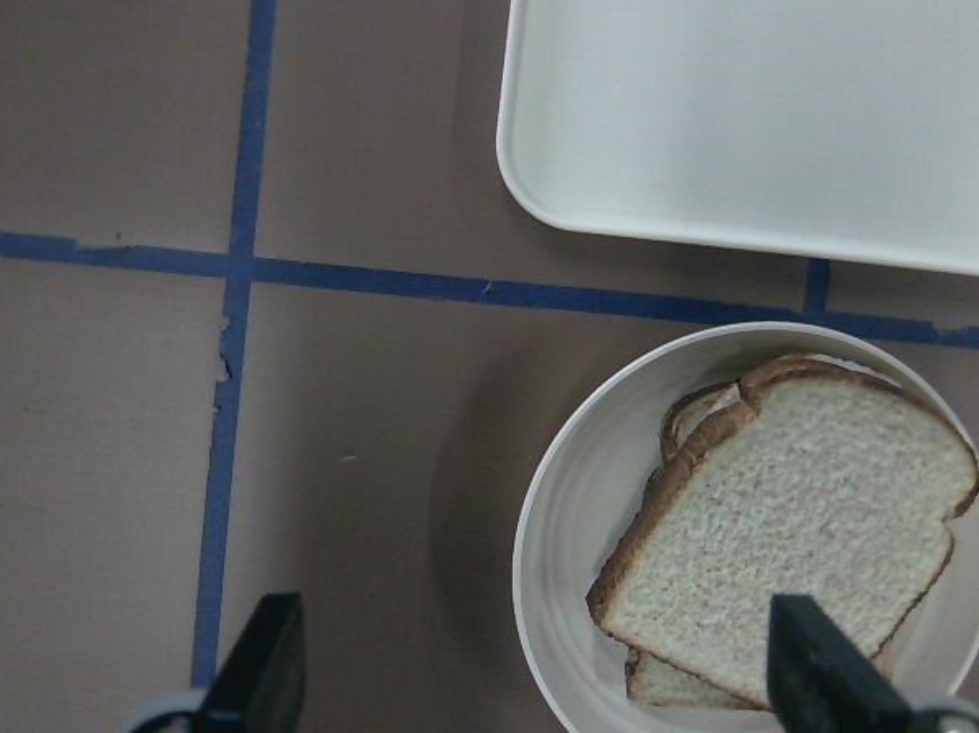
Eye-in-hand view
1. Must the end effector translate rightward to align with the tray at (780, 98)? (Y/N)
Y
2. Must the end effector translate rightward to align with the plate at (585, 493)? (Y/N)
Y
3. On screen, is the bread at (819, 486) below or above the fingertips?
above
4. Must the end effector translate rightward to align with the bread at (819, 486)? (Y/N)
Y
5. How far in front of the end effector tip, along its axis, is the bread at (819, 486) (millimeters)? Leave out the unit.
97
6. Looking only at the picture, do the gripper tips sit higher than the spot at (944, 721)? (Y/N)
Y
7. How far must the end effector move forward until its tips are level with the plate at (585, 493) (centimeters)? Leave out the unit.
12.5
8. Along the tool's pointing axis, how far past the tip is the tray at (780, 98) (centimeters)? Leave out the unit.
14.2
